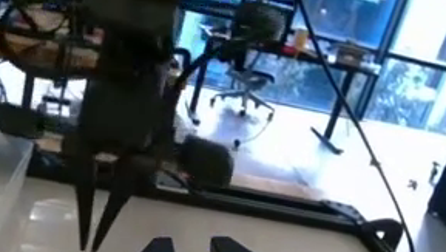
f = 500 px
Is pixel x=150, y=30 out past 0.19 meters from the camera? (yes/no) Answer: Yes.
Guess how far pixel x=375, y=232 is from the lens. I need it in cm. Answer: Pixel x=375, y=232 sits about 78.8 centimeters away.
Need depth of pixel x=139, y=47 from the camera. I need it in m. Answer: Around 0.335 meters.
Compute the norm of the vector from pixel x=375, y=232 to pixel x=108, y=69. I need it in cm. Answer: That's roughly 57.8 centimeters.
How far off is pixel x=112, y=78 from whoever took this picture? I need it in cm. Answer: 34.0 centimeters, roughly.
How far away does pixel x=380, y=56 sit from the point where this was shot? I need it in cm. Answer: Pixel x=380, y=56 sits about 478.5 centimeters away.
